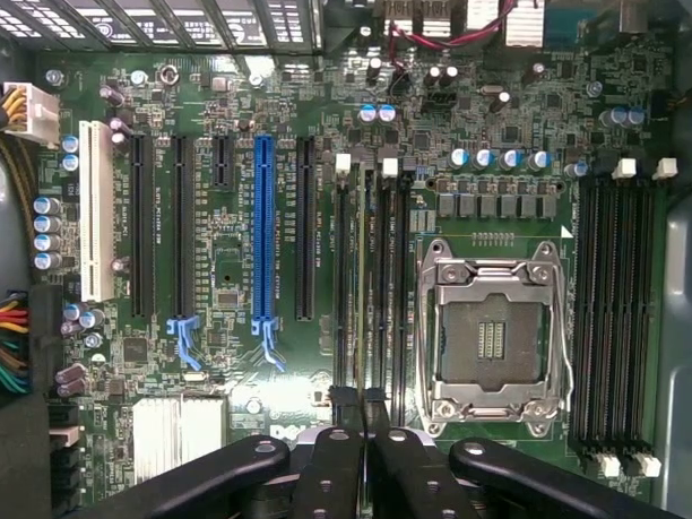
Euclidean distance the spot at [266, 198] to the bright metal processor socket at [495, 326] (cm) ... 13.3
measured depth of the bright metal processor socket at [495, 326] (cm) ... 22.9
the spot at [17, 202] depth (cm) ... 21.7
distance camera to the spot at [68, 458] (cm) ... 22.2
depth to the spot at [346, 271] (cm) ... 22.7
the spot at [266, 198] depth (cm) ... 21.8
